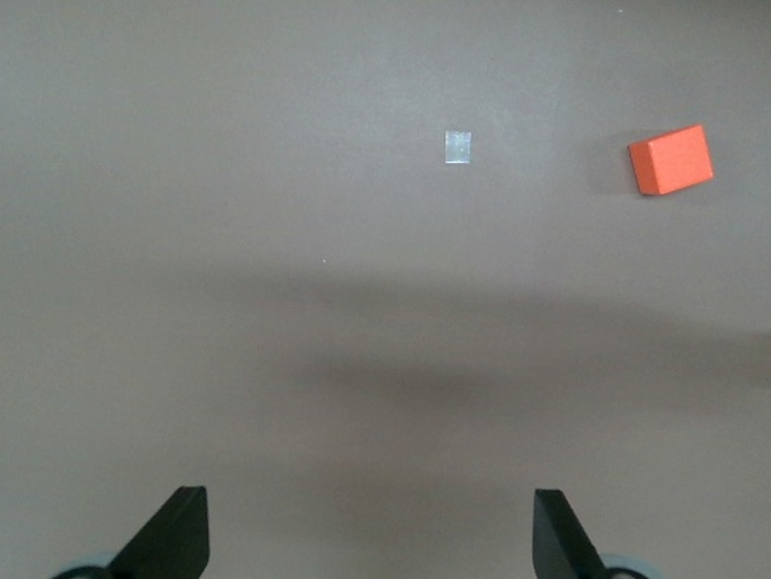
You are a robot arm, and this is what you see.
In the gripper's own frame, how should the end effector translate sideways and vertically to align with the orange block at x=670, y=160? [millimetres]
242 mm to the right; 149 mm up
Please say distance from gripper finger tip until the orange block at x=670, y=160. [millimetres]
441 mm
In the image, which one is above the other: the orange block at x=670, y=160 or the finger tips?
the orange block at x=670, y=160
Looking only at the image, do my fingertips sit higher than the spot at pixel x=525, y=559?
yes
